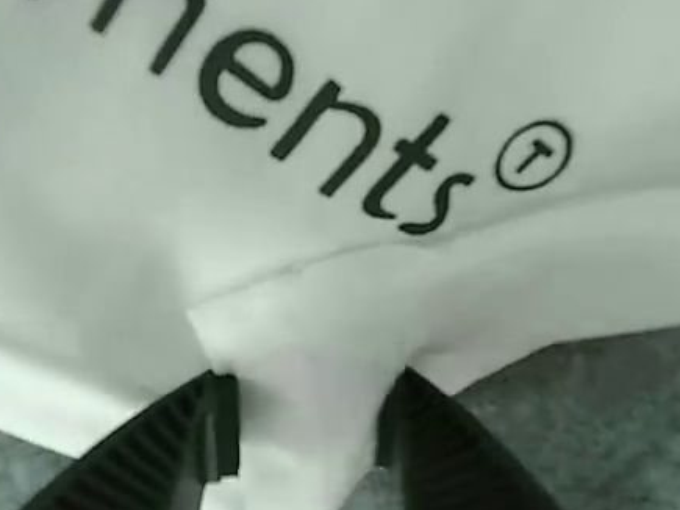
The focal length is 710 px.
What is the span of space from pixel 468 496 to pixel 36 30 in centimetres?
8.7

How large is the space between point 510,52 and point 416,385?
55mm

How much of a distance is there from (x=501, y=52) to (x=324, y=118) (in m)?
0.027

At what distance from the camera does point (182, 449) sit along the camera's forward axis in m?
0.107

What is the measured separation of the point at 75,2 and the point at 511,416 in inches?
4.43

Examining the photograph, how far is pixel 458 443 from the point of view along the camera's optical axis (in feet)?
0.356

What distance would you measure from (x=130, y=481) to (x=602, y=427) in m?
0.103

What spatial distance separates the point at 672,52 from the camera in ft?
0.353

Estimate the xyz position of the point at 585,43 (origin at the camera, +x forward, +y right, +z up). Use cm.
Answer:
(10.7, 3.5, 3.0)

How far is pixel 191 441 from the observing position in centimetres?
11.0

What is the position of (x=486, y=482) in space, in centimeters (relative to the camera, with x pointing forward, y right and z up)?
(10.0, 2.0, -3.1)

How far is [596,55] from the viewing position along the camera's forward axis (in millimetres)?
108

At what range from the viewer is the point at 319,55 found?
0.099 metres

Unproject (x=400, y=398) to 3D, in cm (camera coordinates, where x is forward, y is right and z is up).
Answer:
(12.1, 1.0, -2.4)

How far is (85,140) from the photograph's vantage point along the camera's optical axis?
4.07 inches

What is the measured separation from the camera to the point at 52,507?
91 mm

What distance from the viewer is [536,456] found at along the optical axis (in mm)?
160
